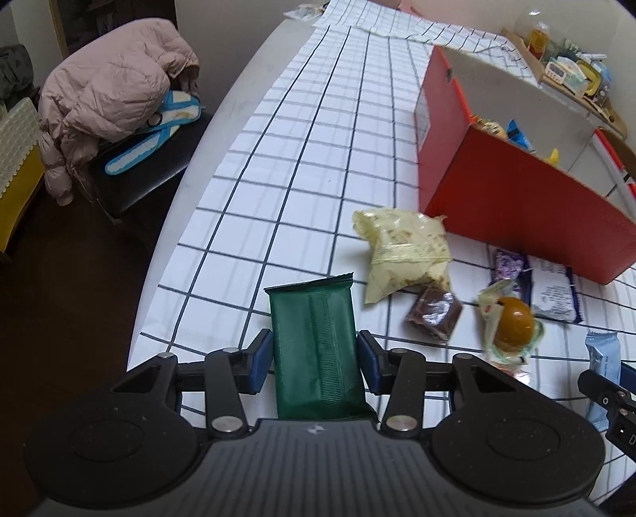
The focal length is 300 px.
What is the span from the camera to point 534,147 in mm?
325

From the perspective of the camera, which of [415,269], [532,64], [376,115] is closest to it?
[415,269]

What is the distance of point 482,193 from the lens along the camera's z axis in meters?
0.198

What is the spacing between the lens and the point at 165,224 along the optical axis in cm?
22.9

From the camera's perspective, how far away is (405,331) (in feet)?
0.654

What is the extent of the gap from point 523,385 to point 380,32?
0.777 metres

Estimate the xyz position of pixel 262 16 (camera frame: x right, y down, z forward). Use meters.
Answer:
(-0.192, -0.916, 0.802)

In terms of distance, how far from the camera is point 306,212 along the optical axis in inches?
9.65

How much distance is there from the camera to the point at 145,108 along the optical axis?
627 mm

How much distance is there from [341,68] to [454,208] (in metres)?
0.341

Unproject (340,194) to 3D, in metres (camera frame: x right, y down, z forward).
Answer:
(0.023, -0.063, 0.259)

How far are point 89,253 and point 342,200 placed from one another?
1259mm

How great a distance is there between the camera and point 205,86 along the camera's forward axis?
1.071m

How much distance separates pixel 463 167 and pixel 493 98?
0.224 meters

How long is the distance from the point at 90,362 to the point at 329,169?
42.65 inches

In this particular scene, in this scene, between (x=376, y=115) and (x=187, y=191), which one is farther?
(x=376, y=115)

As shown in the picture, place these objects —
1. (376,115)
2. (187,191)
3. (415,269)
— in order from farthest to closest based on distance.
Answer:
1. (376,115)
2. (187,191)
3. (415,269)

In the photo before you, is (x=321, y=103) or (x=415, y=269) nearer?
(x=415, y=269)

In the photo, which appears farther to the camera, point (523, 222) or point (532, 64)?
point (532, 64)

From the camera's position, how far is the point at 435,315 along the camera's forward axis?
0.186 meters

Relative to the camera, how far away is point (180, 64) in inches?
28.58

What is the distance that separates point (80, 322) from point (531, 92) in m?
1.419

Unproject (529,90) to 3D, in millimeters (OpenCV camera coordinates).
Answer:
(281, -229, 262)
